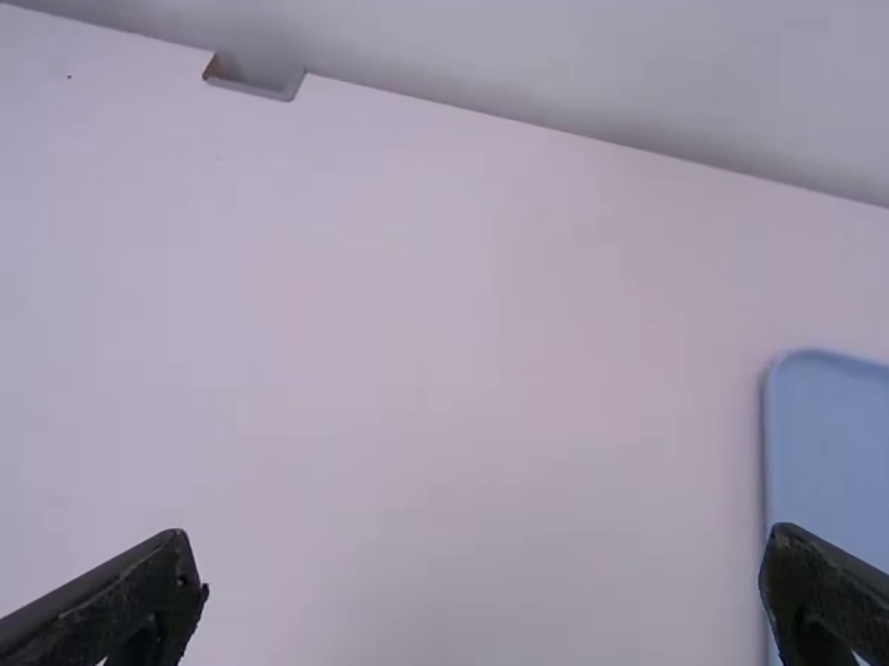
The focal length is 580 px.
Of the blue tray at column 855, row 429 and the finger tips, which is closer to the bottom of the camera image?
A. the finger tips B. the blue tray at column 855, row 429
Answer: A. the finger tips
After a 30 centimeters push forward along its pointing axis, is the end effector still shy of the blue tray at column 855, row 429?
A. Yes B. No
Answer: B. No
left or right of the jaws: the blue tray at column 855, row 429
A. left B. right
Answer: B. right
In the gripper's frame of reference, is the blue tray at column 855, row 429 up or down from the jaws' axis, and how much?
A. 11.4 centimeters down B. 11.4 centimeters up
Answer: A. 11.4 centimeters down
